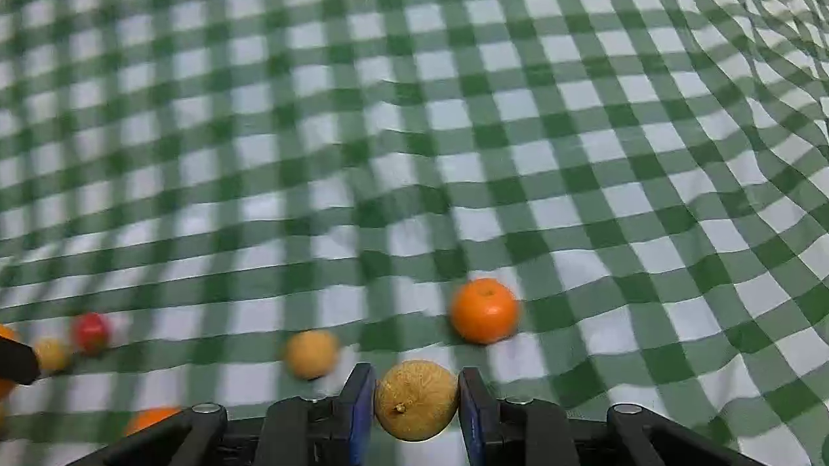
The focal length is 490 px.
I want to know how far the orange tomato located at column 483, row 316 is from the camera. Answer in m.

roughly 0.275 meters

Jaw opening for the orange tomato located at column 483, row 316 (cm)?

roughly 3.9 centimeters

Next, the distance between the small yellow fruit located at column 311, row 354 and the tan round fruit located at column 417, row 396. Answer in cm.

roughly 15.6 centimeters

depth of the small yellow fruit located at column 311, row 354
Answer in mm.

roughly 269 millimeters

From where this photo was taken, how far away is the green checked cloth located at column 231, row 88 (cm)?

roughly 42.4 centimeters

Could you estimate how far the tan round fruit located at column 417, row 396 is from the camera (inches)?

roughly 5.0 inches

